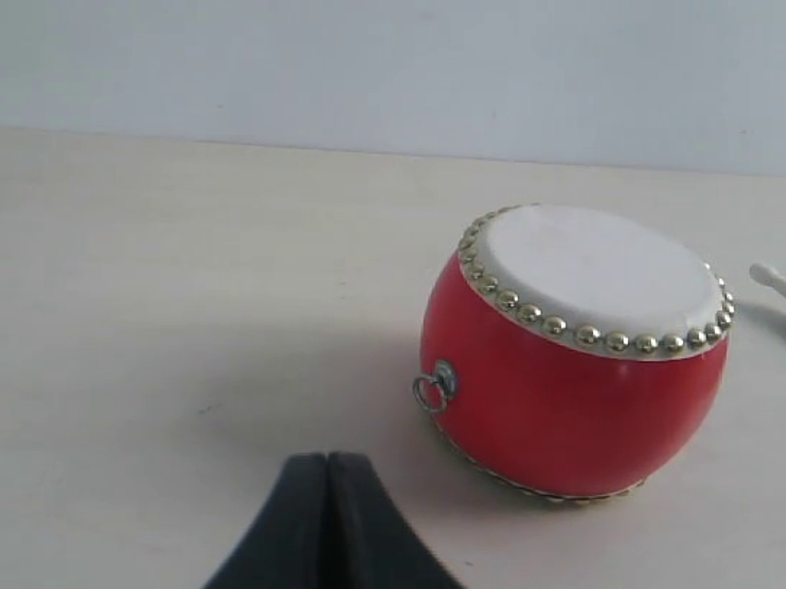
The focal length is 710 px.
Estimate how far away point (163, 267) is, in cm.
48.0
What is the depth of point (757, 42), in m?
0.642
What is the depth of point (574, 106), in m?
0.667
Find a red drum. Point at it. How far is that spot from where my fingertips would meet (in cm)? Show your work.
Where the fingertips would meet: at (329, 504), depth ≈ 12.0 cm
Red drum: at (574, 332), depth ≈ 28.7 cm
Forward = object depth - fingertip depth = 28.7 - 12.0 = 16.7 cm
Right of the fingertips ≈ 10.1 cm
Down from the fingertips ≈ -2.5 cm
Distance = √(forward² + right² + down²) = √(16.7² + 10.1² + (-2.5)²) = 19.7 cm
